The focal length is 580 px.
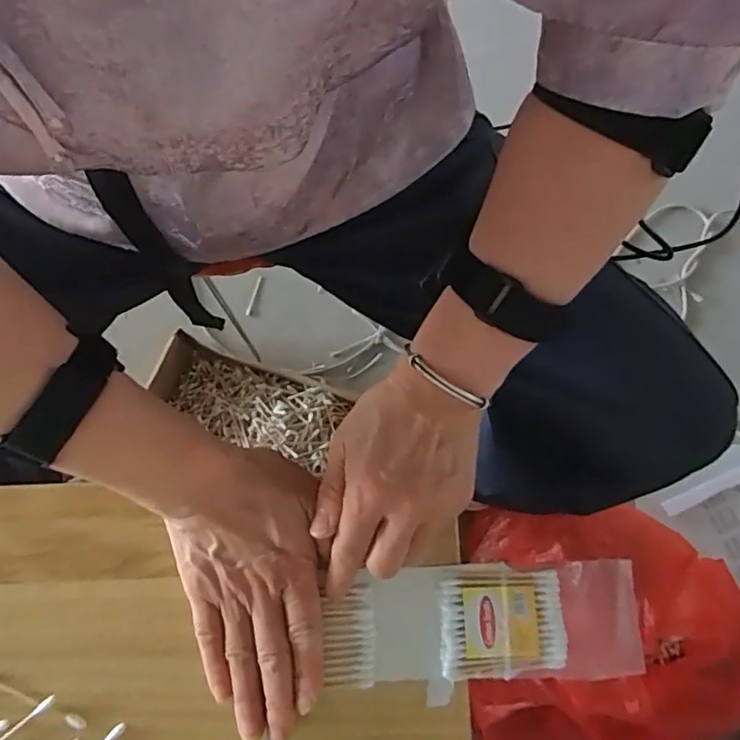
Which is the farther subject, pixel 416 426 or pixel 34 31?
pixel 416 426

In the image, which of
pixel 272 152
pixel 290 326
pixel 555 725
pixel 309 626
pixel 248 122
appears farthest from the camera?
pixel 290 326

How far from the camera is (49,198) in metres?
0.350

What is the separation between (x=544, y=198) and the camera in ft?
0.914

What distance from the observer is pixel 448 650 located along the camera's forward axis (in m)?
0.347

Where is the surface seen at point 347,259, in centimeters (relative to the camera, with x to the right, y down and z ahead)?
(-1.7, -8.4, 43.9)

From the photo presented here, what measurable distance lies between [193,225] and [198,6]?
6.38 inches

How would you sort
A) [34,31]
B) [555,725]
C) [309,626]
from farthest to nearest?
[555,725]
[309,626]
[34,31]

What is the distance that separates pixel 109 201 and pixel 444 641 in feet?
1.046

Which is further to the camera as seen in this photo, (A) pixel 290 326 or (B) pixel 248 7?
(A) pixel 290 326

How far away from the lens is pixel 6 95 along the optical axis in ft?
0.611

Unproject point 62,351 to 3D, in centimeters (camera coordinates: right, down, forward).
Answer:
(-15.1, -0.9, 28.4)

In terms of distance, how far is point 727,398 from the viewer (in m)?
0.468

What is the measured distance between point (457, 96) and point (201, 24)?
227mm

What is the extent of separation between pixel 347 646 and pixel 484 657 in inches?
3.20

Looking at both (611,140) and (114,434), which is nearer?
(611,140)

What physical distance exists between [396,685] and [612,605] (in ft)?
0.468

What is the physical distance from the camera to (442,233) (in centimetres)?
40.7

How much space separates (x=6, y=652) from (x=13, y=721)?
0.038 meters

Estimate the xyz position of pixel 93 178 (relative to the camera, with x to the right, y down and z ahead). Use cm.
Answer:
(-14.4, -10.0, 30.3)

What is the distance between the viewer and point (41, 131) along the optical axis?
20.3cm

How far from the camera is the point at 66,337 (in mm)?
290

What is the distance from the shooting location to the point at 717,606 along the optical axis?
0.679 m
